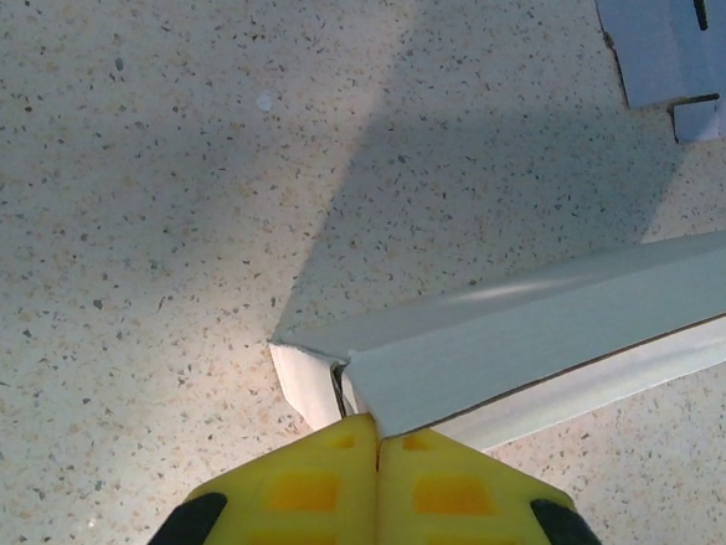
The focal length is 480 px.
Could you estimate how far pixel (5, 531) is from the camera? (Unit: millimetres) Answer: 190
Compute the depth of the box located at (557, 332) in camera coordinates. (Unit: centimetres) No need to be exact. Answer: 11
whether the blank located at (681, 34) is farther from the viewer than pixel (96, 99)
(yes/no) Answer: yes
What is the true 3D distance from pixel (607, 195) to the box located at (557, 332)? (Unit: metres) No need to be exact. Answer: 0.21
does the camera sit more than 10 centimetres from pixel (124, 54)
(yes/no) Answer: yes
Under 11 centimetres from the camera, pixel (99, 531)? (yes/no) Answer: no
